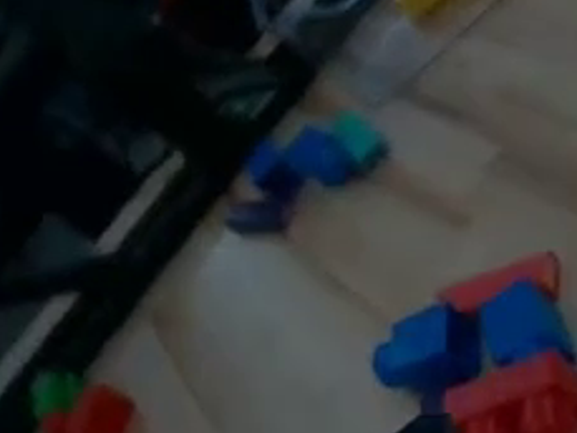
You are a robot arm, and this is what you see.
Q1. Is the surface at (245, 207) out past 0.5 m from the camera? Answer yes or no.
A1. Yes.

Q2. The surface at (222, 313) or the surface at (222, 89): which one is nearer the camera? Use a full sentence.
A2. Comparing how far the surface at (222, 313) and the surface at (222, 89) are from the camera, the nearer is the surface at (222, 313).

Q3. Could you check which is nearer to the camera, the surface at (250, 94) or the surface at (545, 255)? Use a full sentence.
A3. From the camera's viewpoint, the closer of the surface at (250, 94) and the surface at (545, 255) is the surface at (545, 255).

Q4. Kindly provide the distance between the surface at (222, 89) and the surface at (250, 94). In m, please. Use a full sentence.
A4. The straight-line distance between the surface at (222, 89) and the surface at (250, 94) is 0.028 m.

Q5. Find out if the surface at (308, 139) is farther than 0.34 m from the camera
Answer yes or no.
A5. Yes.

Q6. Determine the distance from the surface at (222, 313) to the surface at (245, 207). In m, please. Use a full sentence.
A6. As the crow flies, the surface at (222, 313) to the surface at (245, 207) is 0.096 m.

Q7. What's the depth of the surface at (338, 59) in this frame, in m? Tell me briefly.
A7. The surface at (338, 59) sits 0.794 m from the camera.

